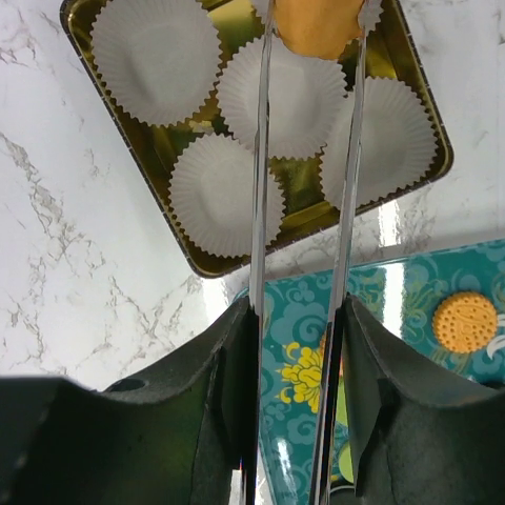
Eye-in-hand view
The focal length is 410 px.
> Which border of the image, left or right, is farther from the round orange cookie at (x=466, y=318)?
left
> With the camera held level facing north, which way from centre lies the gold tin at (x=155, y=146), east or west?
west
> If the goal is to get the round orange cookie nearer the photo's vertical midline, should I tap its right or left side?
right
